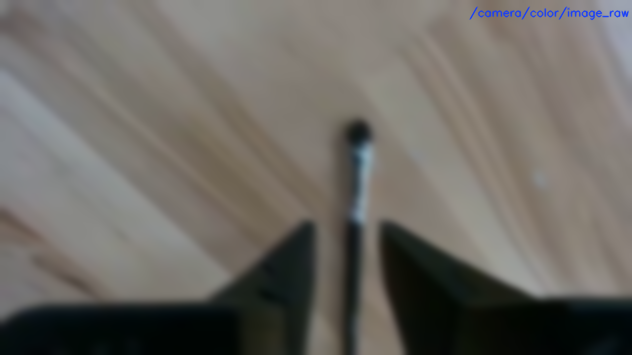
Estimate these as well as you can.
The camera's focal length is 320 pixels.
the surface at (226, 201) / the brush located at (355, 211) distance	5.0 centimetres
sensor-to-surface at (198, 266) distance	13.1 centimetres
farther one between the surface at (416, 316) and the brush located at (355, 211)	The brush located at (355, 211)
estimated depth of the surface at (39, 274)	13.0 centimetres
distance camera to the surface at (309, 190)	12.2 centimetres
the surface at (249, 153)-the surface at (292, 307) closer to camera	The surface at (292, 307)
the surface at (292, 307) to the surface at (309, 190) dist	6.5 centimetres
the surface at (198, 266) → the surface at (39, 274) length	6.5 centimetres
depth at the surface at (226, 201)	12.3 centimetres
